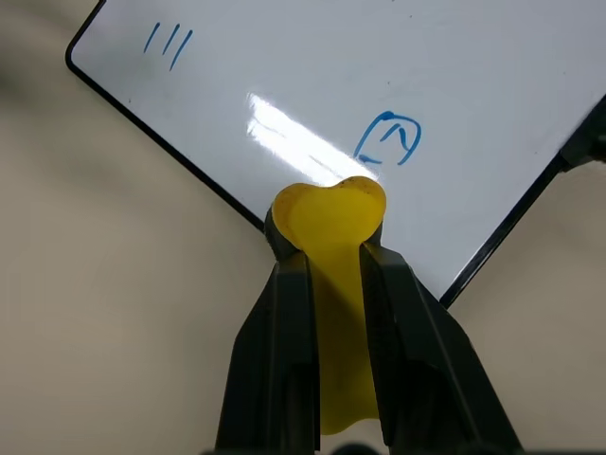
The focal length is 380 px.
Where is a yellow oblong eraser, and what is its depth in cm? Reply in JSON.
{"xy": [330, 245], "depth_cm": 10.1}
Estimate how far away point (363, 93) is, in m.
0.193
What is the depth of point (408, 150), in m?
0.183
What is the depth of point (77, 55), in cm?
23.9
